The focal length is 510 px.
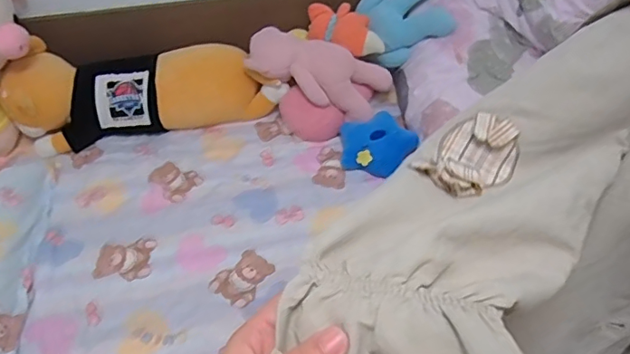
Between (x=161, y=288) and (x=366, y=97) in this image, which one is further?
(x=366, y=97)

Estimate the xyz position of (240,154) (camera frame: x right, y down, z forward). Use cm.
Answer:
(-17.7, -5.4, 121.4)

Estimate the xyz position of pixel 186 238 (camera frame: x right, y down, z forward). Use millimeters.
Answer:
(-276, 131, 1099)

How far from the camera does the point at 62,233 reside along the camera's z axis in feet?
3.643

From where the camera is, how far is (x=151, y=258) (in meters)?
1.083

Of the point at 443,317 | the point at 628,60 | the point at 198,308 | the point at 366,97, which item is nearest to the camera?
the point at 443,317

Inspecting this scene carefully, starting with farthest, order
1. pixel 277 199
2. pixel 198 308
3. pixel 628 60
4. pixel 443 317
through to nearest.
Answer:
pixel 277 199, pixel 198 308, pixel 628 60, pixel 443 317

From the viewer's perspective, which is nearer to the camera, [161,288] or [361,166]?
[161,288]

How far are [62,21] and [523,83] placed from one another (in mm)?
1163

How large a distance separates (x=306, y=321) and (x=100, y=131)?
1.179m

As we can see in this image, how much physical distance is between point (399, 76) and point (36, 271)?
0.946 m

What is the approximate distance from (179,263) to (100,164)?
13.80 inches

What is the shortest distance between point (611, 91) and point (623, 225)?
0.106m

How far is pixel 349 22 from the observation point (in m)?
1.269

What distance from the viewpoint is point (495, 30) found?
124.5 cm

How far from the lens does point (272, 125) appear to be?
1.289 m

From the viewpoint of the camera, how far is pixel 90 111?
1266 mm

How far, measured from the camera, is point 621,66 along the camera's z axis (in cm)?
37.5

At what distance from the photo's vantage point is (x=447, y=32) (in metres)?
1.248

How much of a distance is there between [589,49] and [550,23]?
2.761 ft

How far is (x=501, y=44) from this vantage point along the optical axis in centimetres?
123.8

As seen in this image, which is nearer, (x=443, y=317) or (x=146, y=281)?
(x=443, y=317)

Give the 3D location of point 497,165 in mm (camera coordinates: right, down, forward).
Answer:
(144, -9, 403)
